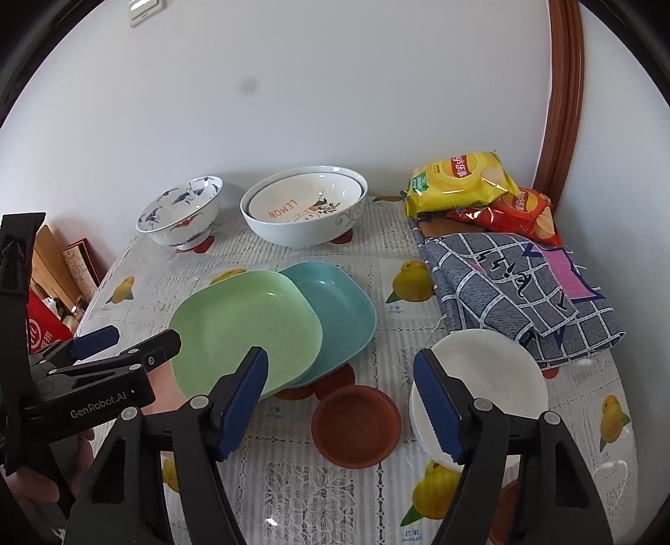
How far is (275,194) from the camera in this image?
425mm

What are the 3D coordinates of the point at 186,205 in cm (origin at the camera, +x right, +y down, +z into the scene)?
(-31.7, -16.6, 44.7)

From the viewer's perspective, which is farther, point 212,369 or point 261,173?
point 261,173

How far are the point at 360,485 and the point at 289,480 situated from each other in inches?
2.44

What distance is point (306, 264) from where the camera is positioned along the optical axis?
0.31 meters

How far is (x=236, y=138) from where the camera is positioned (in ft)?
1.33

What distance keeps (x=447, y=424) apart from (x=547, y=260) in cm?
32.2

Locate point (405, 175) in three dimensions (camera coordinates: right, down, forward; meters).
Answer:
(0.129, -0.219, 0.467)

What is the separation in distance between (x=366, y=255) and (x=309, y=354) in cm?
18.5

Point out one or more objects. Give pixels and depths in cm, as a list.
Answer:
- brown saucer [355,426]: 19.5 cm
- small white bowl [481,377]: 19.7 cm
- checked cloth [514,289]: 25.9 cm

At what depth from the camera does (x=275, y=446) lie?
0.20m

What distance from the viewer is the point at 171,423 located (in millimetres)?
60

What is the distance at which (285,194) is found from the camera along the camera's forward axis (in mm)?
436

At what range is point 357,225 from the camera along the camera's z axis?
1.358 ft

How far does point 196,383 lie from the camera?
7.53 inches

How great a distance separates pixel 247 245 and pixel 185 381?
26.1 cm

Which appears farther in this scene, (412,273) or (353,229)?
(353,229)

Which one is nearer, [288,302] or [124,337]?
[288,302]
